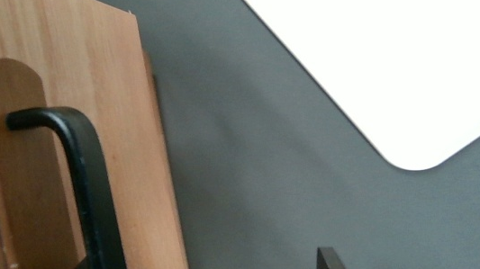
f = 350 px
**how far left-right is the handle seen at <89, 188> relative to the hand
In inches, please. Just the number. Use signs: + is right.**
-1.4

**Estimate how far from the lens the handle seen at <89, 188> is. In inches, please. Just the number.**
4.3

